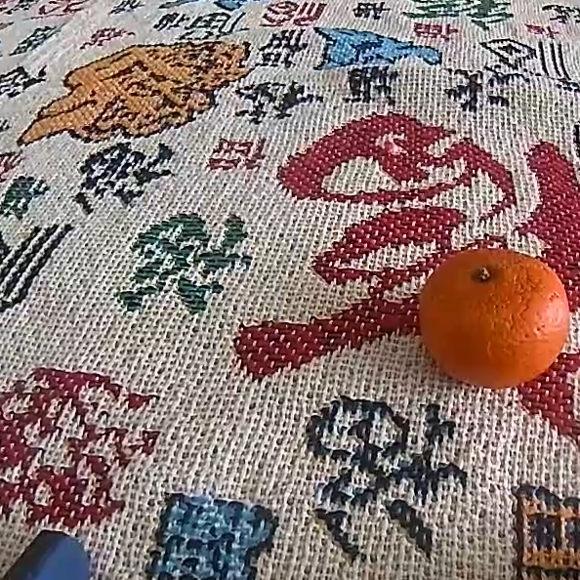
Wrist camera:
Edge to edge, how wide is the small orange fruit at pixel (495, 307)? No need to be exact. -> about 3 cm
